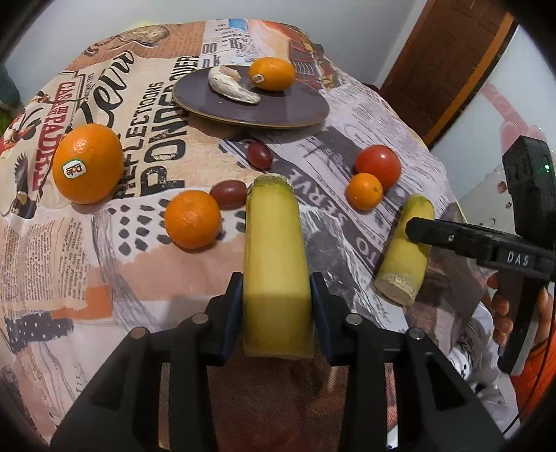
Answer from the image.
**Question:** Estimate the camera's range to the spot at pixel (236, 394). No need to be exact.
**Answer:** The depth of the spot at pixel (236, 394) is 8 centimeters.

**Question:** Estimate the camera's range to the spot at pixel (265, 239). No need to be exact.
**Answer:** The depth of the spot at pixel (265, 239) is 11 centimeters.

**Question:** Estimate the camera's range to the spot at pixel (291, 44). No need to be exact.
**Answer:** The depth of the spot at pixel (291, 44) is 35 centimeters.

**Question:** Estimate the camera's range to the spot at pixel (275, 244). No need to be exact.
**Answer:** The depth of the spot at pixel (275, 244) is 11 centimeters.

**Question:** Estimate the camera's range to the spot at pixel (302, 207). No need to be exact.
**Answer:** The depth of the spot at pixel (302, 207) is 17 centimeters.

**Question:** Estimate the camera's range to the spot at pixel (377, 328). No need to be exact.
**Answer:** The depth of the spot at pixel (377, 328) is 7 centimeters.

